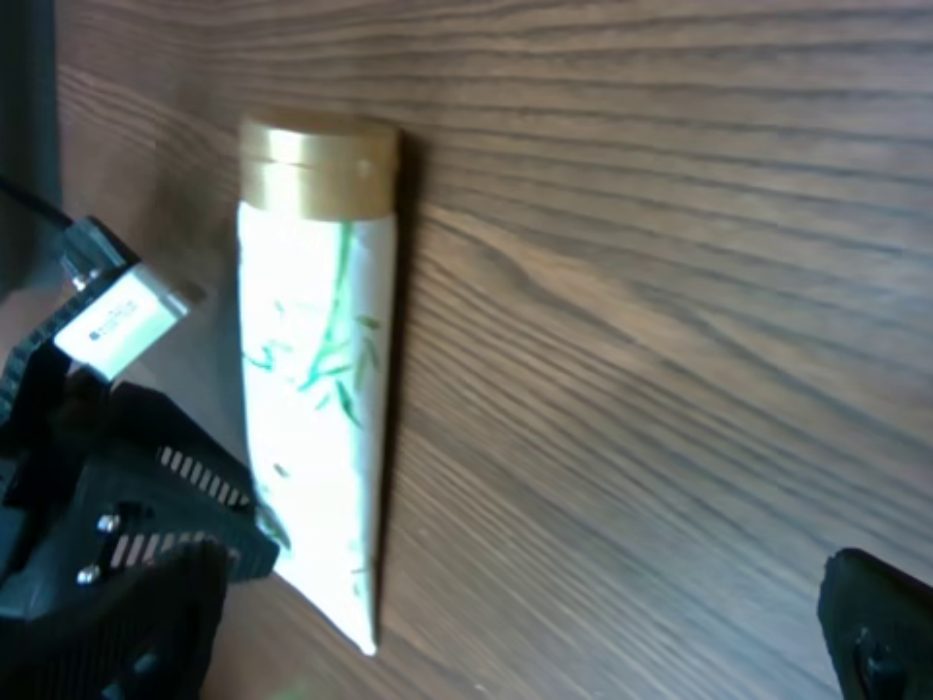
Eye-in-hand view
which way to nudge the arm for the gold cap, left or right -> left
how far up or down should you move the gripper, in its own frame, to line up on the gold cap? -> up by 0.045m
Checking: how far is the gold cap from my camera right now? -> 0.181m
